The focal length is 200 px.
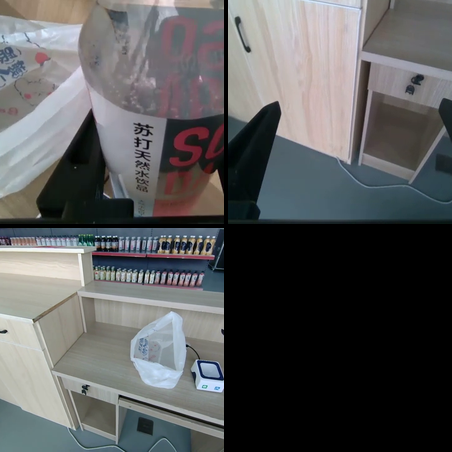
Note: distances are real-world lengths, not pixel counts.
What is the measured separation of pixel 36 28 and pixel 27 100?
144 millimetres

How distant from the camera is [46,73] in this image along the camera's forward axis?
1.461ft

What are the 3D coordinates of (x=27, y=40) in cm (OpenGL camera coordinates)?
(-13.2, 11.4, -33.8)

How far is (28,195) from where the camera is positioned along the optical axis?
31.8cm

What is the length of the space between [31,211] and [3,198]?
0.043m

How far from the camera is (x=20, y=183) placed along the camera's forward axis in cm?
30.7

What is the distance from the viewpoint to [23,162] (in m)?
0.302

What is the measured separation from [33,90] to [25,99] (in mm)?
26

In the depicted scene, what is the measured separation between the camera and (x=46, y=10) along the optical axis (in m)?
0.502

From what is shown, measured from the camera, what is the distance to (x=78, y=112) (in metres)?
0.360

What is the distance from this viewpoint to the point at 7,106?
0.392m

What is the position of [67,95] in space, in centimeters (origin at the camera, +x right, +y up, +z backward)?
(-6.7, 2.6, -31.6)

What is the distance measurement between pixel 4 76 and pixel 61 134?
148 mm

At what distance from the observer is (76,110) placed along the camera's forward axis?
35.3 cm

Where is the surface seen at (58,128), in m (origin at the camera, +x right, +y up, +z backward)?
(-0.083, -0.026, -0.334)

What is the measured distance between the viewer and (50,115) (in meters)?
0.301

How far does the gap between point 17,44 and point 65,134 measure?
0.527 feet
